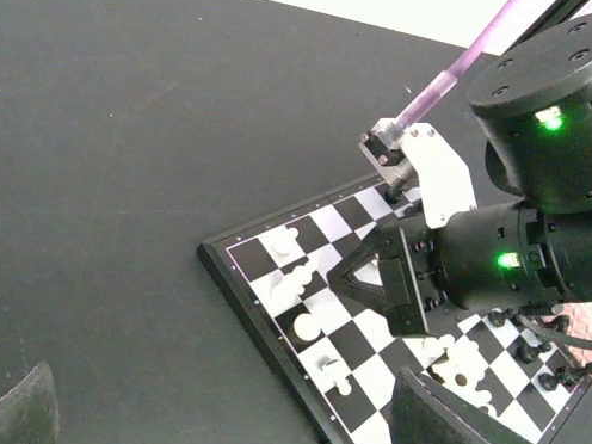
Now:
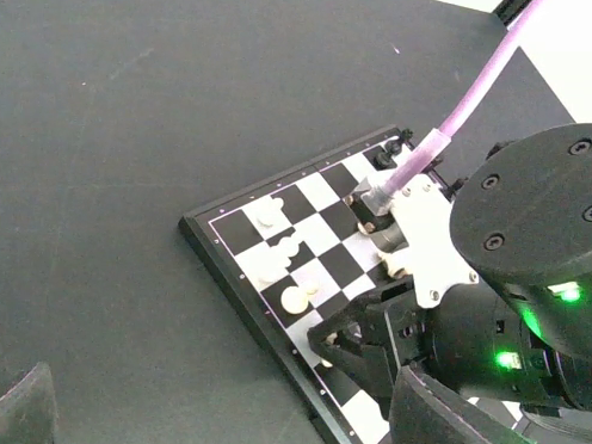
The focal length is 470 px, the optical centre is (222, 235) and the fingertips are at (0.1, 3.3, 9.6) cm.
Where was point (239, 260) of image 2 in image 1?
[254, 287]
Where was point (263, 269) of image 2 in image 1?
[277, 296]
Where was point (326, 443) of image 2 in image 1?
out of view
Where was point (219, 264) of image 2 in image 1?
[235, 289]
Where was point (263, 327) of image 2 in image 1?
[276, 352]
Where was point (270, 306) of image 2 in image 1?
[283, 332]
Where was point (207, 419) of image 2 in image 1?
[219, 439]
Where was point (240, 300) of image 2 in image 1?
[254, 325]
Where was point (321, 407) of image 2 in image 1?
[331, 433]
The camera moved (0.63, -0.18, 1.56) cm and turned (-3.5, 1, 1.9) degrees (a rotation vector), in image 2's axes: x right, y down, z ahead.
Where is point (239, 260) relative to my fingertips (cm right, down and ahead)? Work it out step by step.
Same point in image 1: (254, 287)
Lens distortion: small
Without the rotation = (254, 287) rotated by (3.5, -1, -1.9) degrees = (247, 257)
Parallax in x = 247 - 239 = 8 px, too small to triangulate
Depth by eye ~ 33.9 cm
Right of the camera = (x - centre x) * depth / focal length = (239 - 222) * 33.9 / 470 = 1.2 cm
Down from the camera = (y - centre y) * depth / focal length = (260 - 235) * 33.9 / 470 = 1.8 cm
From the fingertips = (right, down, depth) - fingertips = (1.2, 1.8, 33.9) - (0.1, 3.3, 9.6) = (1.1, -1.5, 24.3) cm
If I closed now, would that point be between the fingertips? no
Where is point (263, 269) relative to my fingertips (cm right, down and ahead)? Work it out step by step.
Same point in image 1: (277, 296)
Lens distortion: small
Without the rotation = (277, 296) rotated by (3.5, -1, -1.9) degrees = (270, 265)
Parallax in x = 270 - 263 = 7 px, too small to triangulate
Depth by eye ~ 34.3 cm
Right of the camera = (x - centre x) * depth / focal length = (263 - 222) * 34.3 / 470 = 3.0 cm
Down from the camera = (y - centre y) * depth / focal length = (269 - 235) * 34.3 / 470 = 2.5 cm
From the fingertips = (right, down, depth) - fingertips = (3.0, 2.5, 34.3) - (0.1, 3.3, 9.6) = (2.9, -0.8, 24.7) cm
If I closed now, would that point be between the fingertips? no
